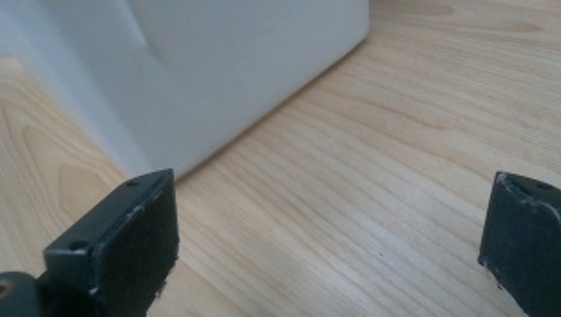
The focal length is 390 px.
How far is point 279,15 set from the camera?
17.5 centimetres

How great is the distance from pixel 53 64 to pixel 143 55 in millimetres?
28

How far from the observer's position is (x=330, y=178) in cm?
16.7

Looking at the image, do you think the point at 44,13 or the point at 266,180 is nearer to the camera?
the point at 44,13

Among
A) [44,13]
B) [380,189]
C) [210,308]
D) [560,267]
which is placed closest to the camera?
[560,267]

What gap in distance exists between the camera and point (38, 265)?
168mm

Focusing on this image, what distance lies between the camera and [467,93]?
186mm

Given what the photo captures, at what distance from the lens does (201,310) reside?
0.452 feet

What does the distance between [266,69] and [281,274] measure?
94 mm

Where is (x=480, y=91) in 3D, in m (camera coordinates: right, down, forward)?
(0.095, -0.032, 0.186)

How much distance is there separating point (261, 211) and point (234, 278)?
0.031m

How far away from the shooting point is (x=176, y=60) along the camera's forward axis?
0.491ft

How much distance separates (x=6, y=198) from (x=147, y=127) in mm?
106

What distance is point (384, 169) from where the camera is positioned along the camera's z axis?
0.541 feet

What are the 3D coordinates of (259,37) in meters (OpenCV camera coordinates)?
(-0.009, -0.052, 0.173)

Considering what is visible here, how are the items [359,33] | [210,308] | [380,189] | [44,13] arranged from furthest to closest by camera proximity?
1. [359,33]
2. [380,189]
3. [210,308]
4. [44,13]

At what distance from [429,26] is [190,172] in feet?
0.532

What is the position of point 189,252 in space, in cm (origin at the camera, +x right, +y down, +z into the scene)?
(-3.6, 3.8, 15.6)

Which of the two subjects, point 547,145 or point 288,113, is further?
point 288,113

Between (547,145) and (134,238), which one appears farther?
(547,145)

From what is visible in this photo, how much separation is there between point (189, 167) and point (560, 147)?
6.13 inches

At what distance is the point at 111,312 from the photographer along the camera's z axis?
6.8 cm

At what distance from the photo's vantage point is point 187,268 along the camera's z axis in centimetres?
15.1
